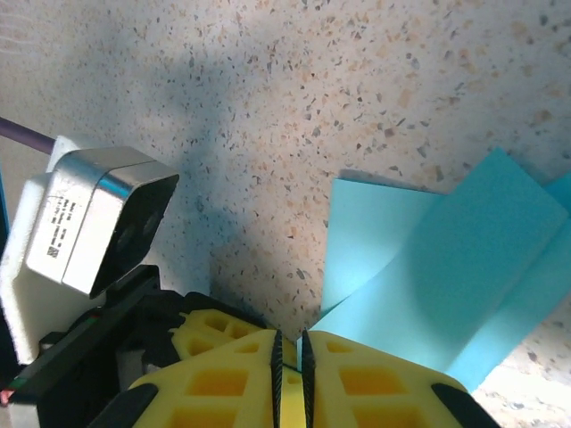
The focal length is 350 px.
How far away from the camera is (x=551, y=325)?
0.302ft

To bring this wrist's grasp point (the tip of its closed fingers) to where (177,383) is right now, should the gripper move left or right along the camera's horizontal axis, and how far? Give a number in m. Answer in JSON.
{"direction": "left", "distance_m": 0.022}

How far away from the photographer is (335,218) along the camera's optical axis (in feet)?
0.433

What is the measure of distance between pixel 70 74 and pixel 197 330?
248mm

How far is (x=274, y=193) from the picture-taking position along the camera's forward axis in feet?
0.495

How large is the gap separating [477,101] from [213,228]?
131 mm

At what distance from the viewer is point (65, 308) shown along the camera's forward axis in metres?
0.136

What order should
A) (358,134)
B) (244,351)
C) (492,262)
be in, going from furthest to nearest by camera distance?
1. (358,134)
2. (492,262)
3. (244,351)

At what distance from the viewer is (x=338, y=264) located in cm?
13.4

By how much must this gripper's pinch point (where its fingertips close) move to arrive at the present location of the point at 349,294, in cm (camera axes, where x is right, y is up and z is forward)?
(2.2, 0.5, 4.0)

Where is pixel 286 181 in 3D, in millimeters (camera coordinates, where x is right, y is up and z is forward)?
(0, 15, 145)

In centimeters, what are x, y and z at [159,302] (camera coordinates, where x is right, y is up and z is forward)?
(-5.5, -3.6, 14.9)

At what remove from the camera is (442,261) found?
0.355 ft

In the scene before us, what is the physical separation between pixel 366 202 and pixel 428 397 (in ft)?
0.240

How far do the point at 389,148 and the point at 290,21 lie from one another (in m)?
0.064

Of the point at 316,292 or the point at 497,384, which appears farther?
the point at 316,292

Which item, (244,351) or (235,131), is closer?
(244,351)

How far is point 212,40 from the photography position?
16.2cm

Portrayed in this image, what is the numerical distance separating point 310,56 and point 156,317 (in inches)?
4.70

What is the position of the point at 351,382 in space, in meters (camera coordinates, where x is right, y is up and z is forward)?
(0.013, -0.034, 0.071)

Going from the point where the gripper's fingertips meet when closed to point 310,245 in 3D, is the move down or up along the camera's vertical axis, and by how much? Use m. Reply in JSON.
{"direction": "up", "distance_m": 0.023}

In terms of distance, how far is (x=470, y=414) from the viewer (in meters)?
0.055

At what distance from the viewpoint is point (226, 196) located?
0.172m

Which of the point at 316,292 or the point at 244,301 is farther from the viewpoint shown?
the point at 244,301

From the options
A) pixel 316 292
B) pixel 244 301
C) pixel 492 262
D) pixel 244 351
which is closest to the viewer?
pixel 244 351

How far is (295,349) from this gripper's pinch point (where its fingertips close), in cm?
6.4

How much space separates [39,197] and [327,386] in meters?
0.101
